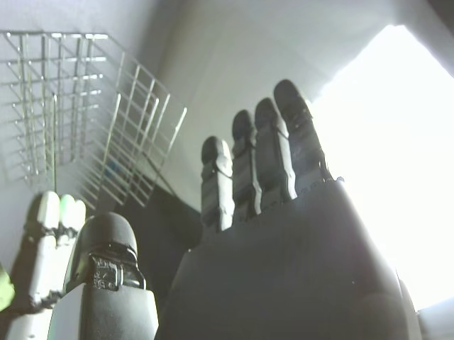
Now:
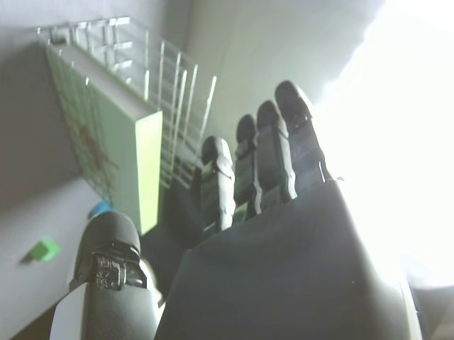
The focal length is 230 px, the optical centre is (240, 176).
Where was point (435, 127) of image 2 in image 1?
[371, 181]
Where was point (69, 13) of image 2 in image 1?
[45, 23]
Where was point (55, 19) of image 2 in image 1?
[28, 26]
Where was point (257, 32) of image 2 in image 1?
[231, 74]
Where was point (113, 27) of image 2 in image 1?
[89, 41]
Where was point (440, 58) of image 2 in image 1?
[379, 125]
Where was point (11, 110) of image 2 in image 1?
out of view
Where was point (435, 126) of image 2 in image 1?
[371, 180]
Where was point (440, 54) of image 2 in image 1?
[378, 123]
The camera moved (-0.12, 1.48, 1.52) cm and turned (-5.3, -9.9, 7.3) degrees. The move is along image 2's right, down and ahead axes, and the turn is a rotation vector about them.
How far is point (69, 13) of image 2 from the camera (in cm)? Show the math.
Same point in image 1: (45, 23)
Lens distortion: too large to triangulate
Estimated depth: about 24.0 cm
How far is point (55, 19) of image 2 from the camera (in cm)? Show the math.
Same point in image 1: (28, 26)
Lens distortion: too large to triangulate
Estimated depth: about 23.4 cm
